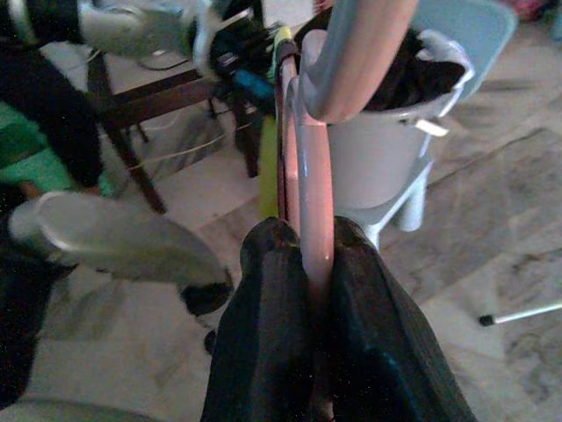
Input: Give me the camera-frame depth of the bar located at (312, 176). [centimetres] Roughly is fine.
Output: 7
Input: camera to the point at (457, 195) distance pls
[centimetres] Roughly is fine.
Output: 114
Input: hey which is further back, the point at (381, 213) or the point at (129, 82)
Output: point at (129, 82)
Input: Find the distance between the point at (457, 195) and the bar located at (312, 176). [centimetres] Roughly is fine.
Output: 121
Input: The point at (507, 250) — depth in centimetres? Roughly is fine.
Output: 101
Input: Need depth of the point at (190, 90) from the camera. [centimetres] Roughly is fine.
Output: 93
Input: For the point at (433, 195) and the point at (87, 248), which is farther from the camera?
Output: point at (433, 195)
